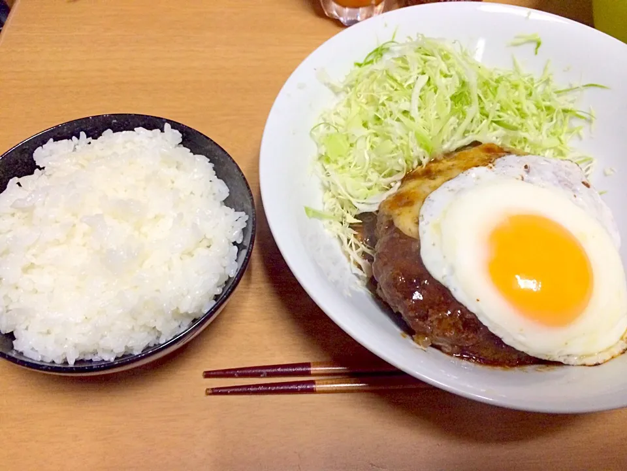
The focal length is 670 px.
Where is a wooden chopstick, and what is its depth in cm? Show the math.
Location: (322, 386)
Opposite edges: (205, 390), (428, 384)
Size in pixels = sqrt((428 - 205)^2 + (390 - 384)^2) = 223 px
Physical size: about 10.3 cm
Depth = focal length * physical size / size in pixels = 670 * 10.3 / 223 = 30.9 cm
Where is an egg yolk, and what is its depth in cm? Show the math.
Location: (541, 269)
Opposite edges: (503, 221), (577, 315)
Size in pixels = sqrt((577 - 503)^2 + (315 - 221)^2) = 120 px
Physical size: about 5.2 cm
Depth = focal length * physical size / size in pixels = 670 * 5.2 / 120 = 29.0 cm
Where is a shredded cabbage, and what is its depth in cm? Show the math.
Location: (428, 123)
Opposite edges: (316, 161), (594, 84)
Size in pixels = sqrt((594 - 316)^2 + (161 - 84)^2) = 288 px
Physical size: about 15.5 cm
Depth = focal length * physical size / size in pixels = 670 * 15.5 / 288 = 36.1 cm
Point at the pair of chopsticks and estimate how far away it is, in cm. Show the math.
Location: (314, 385)
Opposite edges: (204, 377), (428, 385)
Size in pixels = sqrt((428 - 204)^2 + (385 - 377)^2) = 224 px
Physical size: about 10.3 cm
Depth = focal length * physical size / size in pixels = 670 * 10.3 / 224 = 30.8 cm
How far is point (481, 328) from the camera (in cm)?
28.2
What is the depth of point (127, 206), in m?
0.311
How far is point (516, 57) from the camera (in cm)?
38.2
